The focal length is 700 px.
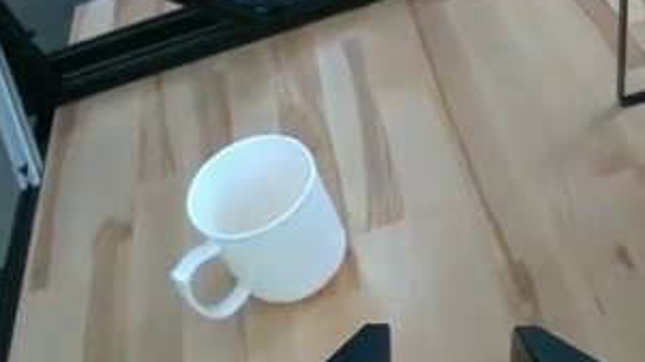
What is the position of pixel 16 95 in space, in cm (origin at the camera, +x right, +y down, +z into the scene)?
(-27.9, -7.7, 68.5)

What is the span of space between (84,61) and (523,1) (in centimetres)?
44.4

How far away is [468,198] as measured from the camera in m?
0.50

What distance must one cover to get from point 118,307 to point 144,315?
2.7cm

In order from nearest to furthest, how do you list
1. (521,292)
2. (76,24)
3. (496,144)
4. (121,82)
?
(521,292) < (496,144) < (121,82) < (76,24)

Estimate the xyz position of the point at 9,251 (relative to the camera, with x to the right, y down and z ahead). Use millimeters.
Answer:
(-261, 61, 617)

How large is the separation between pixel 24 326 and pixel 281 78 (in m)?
0.30

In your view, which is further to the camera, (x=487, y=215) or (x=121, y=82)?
(x=121, y=82)

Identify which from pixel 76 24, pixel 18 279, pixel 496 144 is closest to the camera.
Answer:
pixel 496 144

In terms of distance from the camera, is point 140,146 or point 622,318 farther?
point 140,146

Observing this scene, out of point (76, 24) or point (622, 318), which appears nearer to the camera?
point (622, 318)

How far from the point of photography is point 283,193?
47.5cm

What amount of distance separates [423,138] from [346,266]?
130 mm

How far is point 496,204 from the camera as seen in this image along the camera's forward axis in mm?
490

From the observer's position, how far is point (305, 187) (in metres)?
0.47

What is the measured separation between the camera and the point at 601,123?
0.51 m

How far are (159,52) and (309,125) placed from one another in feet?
0.67

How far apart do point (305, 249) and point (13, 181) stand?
357 mm

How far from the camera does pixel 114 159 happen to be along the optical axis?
2.156 ft

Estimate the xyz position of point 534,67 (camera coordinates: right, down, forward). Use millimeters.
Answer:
(176, -94, 571)

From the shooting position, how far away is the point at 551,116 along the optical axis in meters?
0.53

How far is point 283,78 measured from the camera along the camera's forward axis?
0.66 m

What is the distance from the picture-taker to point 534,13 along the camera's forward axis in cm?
61.6
